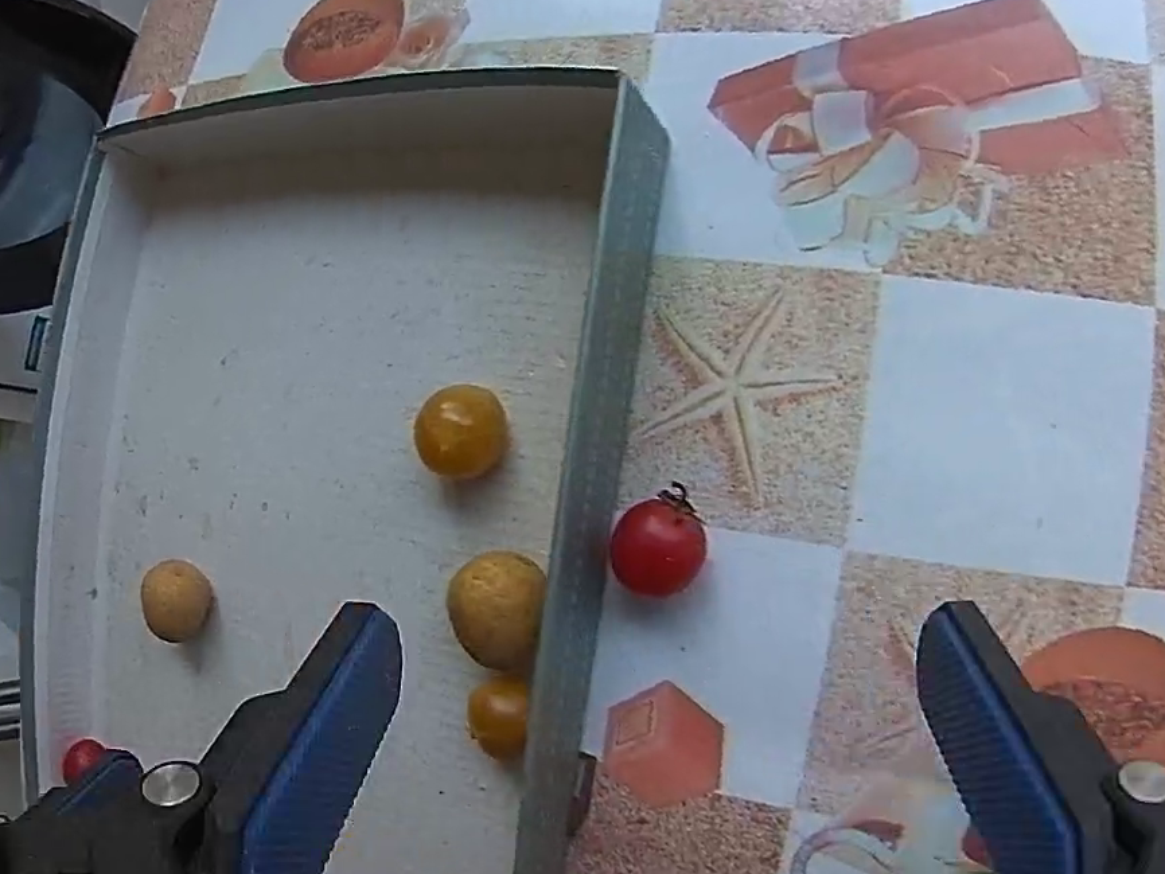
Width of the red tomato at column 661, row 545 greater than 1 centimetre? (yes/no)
Yes.
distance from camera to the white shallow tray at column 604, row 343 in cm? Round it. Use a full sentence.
The white shallow tray at column 604, row 343 is at a depth of 18 centimetres.
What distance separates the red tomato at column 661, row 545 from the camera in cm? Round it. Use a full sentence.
Measured from the camera, the red tomato at column 661, row 545 is 18 centimetres away.
